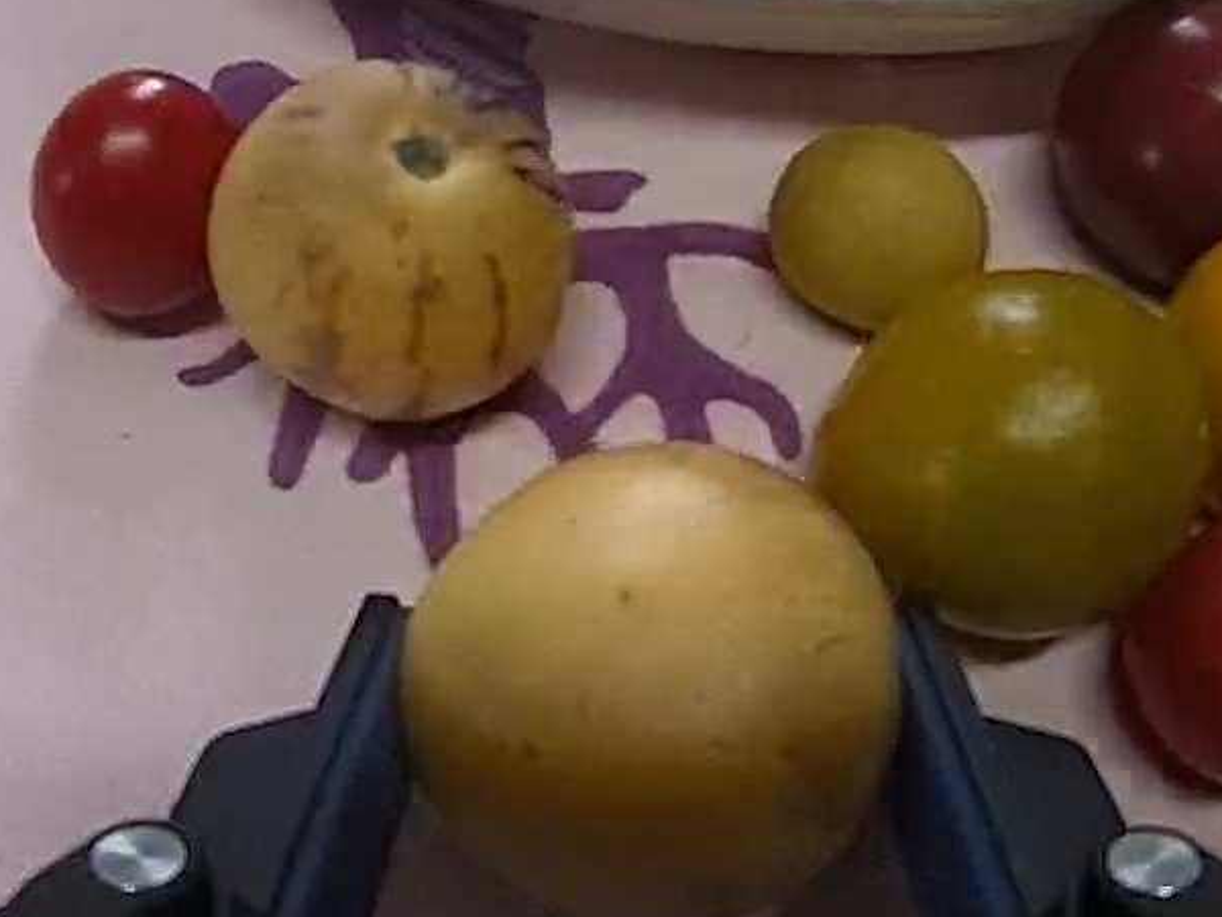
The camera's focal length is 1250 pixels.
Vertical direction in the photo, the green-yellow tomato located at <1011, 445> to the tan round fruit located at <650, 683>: down.
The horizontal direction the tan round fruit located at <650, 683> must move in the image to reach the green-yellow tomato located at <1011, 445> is right.
